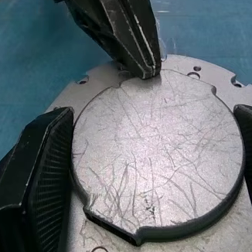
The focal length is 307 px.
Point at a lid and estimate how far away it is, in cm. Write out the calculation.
Position in the image: (158, 148)
Opposite edges: (76, 182), (239, 132)
Apparent size = √((239 − 76)² + (182 − 132)²) = 170 px
Real size ≈ 5.0 cm
Depth = focal length × real size ÷ apparent size = 307 × 5.0 ÷ 170 = 9.0 cm
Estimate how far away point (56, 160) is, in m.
0.080
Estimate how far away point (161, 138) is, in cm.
9.2
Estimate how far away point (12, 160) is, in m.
0.070
